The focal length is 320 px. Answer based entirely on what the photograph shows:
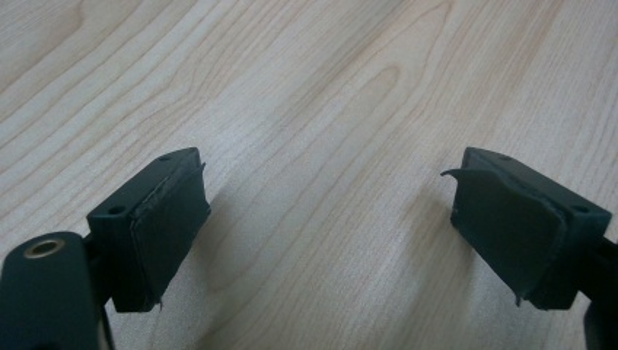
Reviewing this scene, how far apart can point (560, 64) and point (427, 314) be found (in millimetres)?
116

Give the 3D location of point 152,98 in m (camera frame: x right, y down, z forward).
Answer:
(-0.060, -0.029, 0.120)

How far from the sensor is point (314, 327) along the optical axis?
89 millimetres

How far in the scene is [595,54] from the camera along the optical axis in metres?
0.131

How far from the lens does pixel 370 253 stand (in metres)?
0.098

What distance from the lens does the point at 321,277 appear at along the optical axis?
9.5 cm

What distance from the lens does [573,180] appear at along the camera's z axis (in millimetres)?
108

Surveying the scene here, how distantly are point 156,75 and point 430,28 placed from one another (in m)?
0.116

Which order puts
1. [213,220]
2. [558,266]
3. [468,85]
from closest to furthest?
[558,266], [213,220], [468,85]

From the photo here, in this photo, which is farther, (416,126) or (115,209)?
(416,126)

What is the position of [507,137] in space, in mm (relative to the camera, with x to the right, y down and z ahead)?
(72, -14, 115)

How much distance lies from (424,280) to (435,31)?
0.104m

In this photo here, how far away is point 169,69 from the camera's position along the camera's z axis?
12.5 centimetres

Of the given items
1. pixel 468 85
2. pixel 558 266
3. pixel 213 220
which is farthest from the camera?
pixel 468 85

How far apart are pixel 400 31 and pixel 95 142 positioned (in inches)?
5.02

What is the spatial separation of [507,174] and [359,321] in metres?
0.055

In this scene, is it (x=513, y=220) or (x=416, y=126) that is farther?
(x=416, y=126)

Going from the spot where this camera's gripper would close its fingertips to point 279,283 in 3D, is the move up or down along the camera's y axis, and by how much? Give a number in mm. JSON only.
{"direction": "down", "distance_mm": 37}

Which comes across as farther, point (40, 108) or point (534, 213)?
point (40, 108)

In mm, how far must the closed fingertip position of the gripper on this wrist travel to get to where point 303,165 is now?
7

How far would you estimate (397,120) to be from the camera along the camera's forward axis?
117 mm

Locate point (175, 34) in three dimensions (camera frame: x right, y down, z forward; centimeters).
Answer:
(-5.6, -5.9, 13.3)

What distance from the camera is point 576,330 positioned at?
8.9cm

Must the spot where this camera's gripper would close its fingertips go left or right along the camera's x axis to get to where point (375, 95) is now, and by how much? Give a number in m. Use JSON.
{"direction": "right", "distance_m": 0.021}

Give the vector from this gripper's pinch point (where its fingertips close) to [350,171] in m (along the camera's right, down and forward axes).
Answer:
(0.009, 0.003, 0.001)

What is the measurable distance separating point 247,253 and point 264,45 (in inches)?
3.32

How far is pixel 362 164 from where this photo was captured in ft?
0.360
